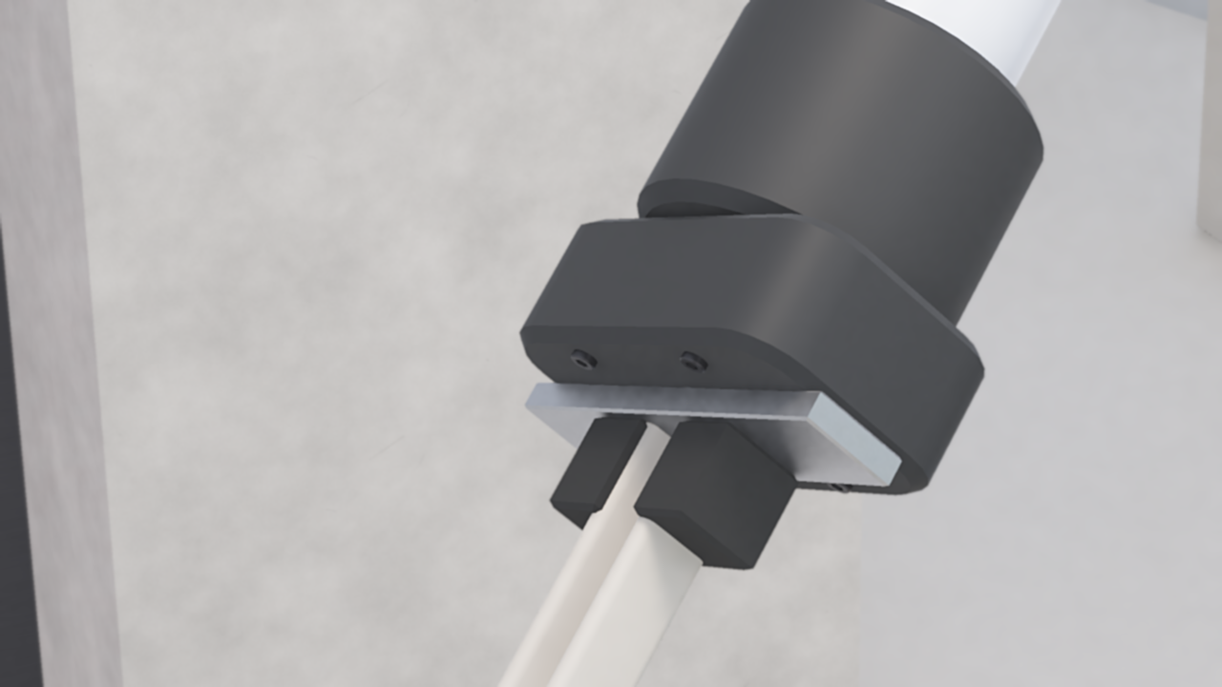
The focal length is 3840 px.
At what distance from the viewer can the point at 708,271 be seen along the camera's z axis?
2.214 feet

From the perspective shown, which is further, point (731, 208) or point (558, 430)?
point (558, 430)

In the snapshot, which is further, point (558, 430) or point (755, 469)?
point (558, 430)

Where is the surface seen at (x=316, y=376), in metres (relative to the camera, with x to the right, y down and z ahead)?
(-0.161, 0.018, 2.093)

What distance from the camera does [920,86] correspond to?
0.688 metres

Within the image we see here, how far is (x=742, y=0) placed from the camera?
2108 millimetres

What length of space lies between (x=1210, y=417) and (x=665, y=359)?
8.831 feet

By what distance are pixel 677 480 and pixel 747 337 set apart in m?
0.032

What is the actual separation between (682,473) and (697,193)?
0.052 metres

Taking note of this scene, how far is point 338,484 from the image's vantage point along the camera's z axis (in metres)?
2.126

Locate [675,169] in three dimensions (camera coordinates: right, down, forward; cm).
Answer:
(1.2, -3.2, 69.4)

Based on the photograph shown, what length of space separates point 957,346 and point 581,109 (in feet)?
4.675

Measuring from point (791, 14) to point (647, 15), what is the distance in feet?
4.575

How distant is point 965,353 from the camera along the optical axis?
67.8 cm

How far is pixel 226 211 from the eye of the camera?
203.1cm

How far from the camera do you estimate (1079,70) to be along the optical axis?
4.057 m

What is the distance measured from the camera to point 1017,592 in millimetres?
3054

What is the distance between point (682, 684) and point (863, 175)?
1.615 meters

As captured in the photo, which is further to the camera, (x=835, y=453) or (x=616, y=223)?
(x=616, y=223)

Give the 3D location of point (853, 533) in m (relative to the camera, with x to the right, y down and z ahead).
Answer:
(0.144, 0.113, 2.286)

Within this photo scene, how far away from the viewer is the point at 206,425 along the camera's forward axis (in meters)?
2.078
